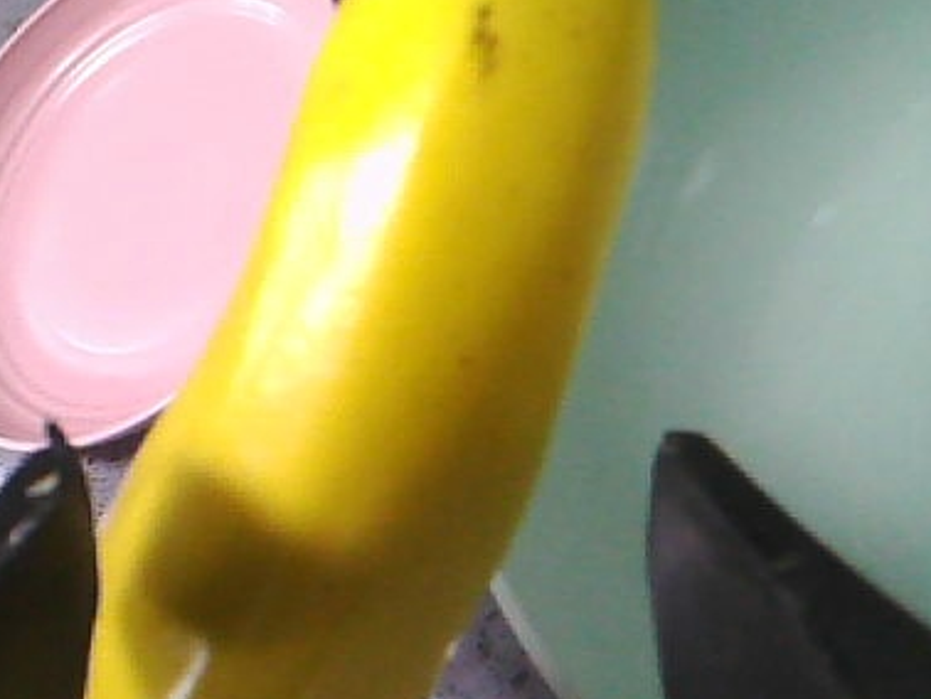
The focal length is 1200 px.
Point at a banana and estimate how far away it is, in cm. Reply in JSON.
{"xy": [309, 527], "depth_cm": 11.1}
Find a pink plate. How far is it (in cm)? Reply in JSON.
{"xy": [107, 161], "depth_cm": 44.9}
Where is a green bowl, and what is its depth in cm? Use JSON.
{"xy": [868, 289], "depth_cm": 26.9}
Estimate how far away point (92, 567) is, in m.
0.107
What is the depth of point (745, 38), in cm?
26.1
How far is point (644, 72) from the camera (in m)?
0.118
